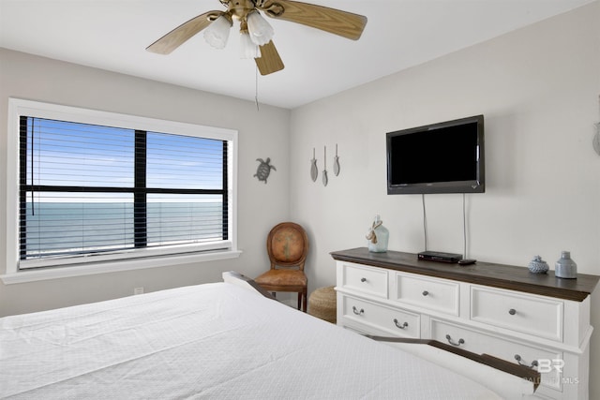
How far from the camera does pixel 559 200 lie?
2.06 metres

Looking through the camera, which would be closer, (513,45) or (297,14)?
(297,14)

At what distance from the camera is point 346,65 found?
280 cm

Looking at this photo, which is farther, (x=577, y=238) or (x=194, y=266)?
(x=194, y=266)

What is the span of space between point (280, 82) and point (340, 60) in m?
0.74

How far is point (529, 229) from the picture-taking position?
2.19 m

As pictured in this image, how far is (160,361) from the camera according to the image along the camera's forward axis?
1.24 m

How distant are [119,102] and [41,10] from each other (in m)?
1.01

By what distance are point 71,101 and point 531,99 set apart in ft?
11.4

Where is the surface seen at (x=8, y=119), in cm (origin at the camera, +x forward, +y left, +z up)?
(249, 219, 61)

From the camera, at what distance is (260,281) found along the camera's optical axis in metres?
3.41

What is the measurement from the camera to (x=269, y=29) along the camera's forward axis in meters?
1.53

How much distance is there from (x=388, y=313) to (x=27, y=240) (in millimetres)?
2887

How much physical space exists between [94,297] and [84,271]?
254 mm

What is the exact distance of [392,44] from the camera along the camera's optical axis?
2.44 m

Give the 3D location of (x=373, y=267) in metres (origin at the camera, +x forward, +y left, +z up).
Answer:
(2.56, -0.57, -0.52)

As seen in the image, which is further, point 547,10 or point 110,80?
point 110,80

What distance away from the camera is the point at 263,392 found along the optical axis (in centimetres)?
104

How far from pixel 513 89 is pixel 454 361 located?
193 centimetres

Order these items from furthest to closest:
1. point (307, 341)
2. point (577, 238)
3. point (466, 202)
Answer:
point (466, 202) > point (577, 238) > point (307, 341)

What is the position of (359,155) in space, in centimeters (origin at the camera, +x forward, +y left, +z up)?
(331, -59, 44)

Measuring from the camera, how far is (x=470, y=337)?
2.04 metres

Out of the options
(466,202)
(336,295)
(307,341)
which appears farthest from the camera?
(336,295)
